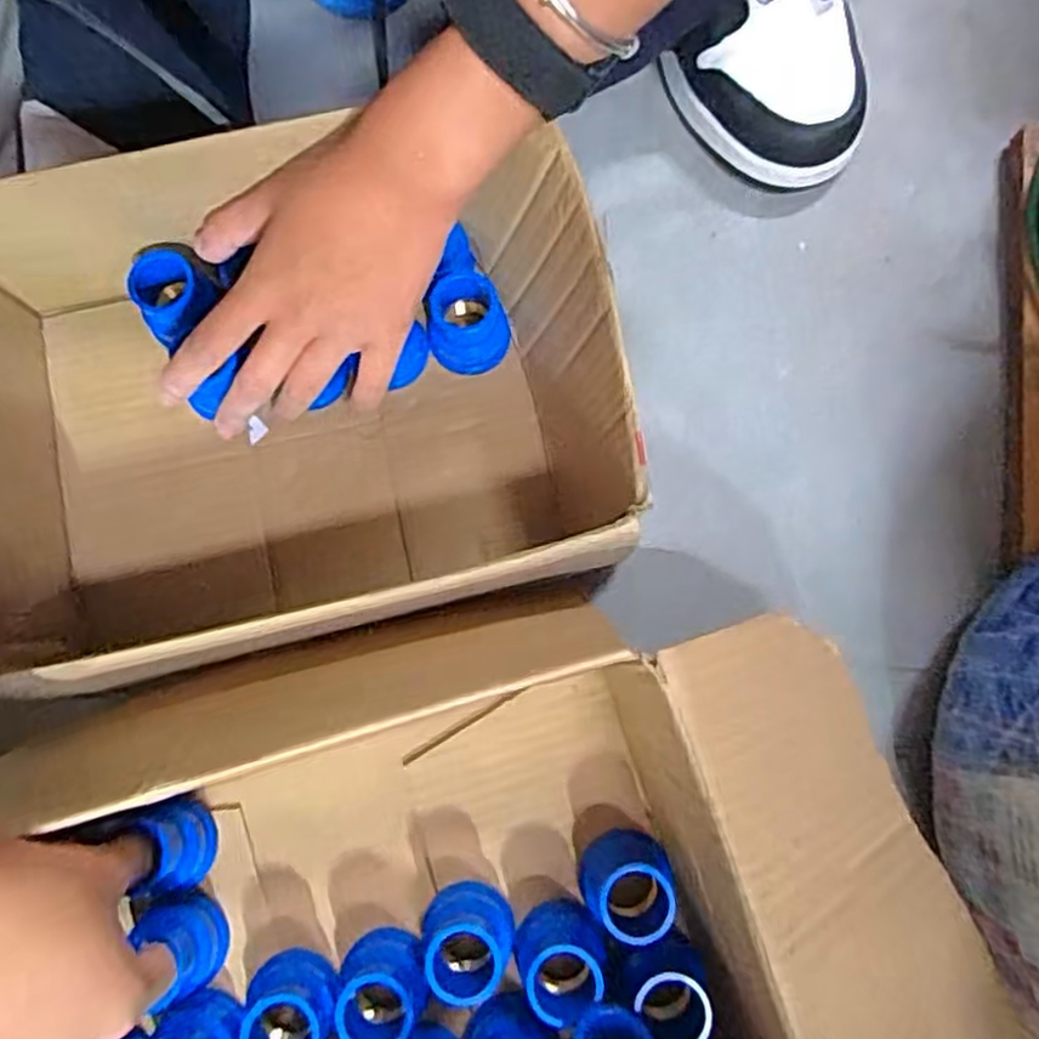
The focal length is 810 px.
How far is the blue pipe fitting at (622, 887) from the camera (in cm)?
35.2
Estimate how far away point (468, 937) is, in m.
0.334
